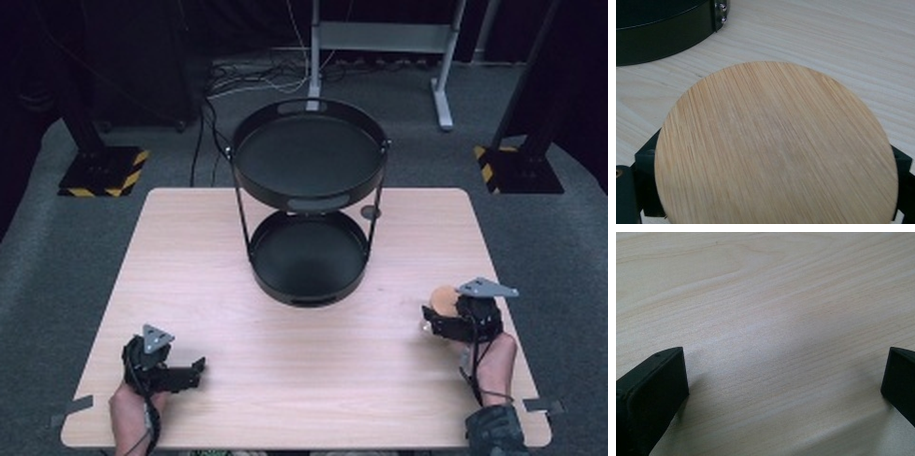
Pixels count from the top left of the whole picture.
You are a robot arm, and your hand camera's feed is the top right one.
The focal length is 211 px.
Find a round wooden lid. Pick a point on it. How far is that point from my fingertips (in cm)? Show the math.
Where the fingertips would meet: pixel (757, 132), depth ≈ 11.2 cm
Round wooden lid: pixel (775, 145), depth ≈ 6.8 cm
Forward = object depth - fingertip depth = 6.8 - 11.2 = -4.4 cm
Right of the fingertips ≈ 0.2 cm
Down from the fingertips ≈ 0.1 cm
Total distance = √(forward² + right² + down²) = √((-4.4)² + 0.2² + 0.1²) = 4.4 cm
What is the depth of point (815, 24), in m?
0.267
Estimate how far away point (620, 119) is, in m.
0.180
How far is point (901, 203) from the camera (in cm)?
7.2
